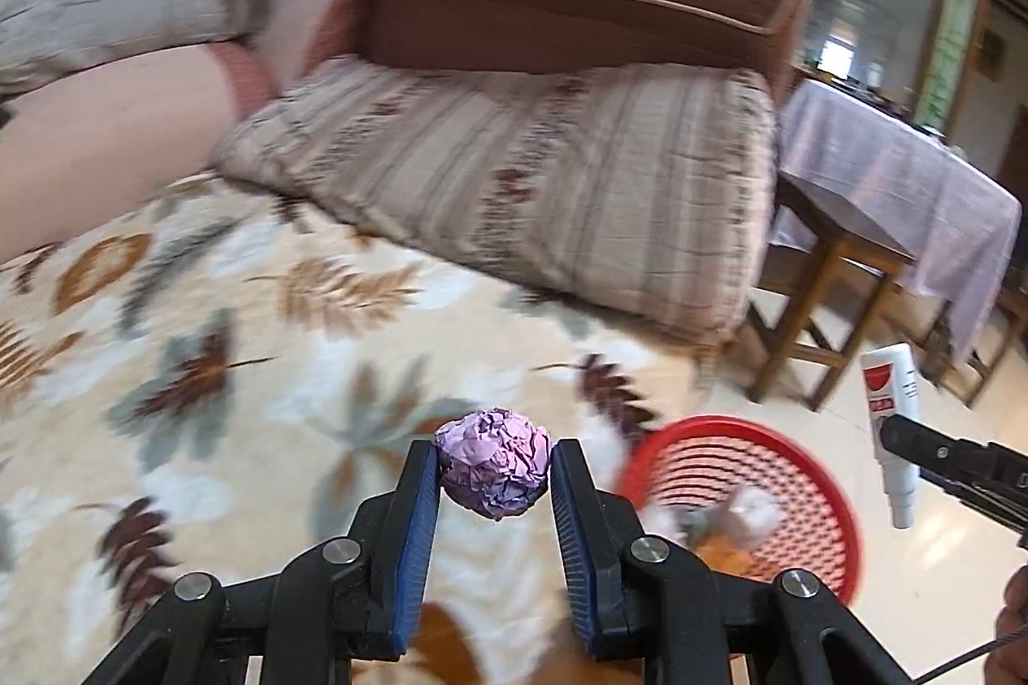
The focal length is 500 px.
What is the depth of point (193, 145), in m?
0.63
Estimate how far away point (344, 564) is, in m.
0.07
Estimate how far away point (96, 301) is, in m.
0.39
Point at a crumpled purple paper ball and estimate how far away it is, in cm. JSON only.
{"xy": [496, 464], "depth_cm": 11.3}
